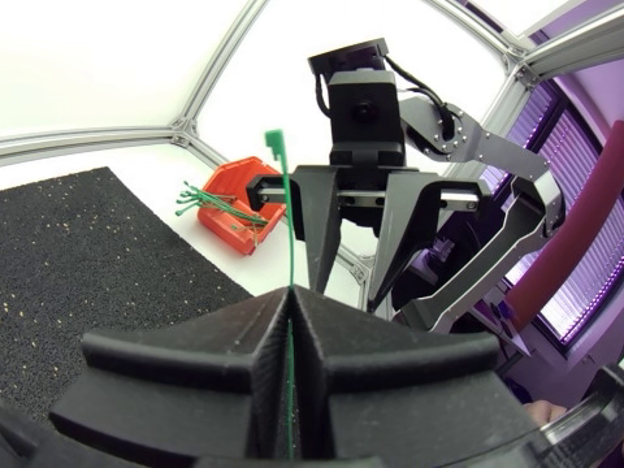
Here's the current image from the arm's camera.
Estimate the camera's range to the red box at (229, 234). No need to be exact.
roughly 52 cm

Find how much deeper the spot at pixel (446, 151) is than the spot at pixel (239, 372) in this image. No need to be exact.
roughly 21 cm

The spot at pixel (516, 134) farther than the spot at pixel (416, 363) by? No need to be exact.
roughly 208 cm

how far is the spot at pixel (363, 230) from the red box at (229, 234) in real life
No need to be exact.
roughly 41 cm

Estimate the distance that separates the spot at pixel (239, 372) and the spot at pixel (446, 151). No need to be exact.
roughly 27 cm

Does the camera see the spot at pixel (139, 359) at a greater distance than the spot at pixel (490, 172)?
no

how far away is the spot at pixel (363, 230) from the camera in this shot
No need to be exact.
roughly 81 cm

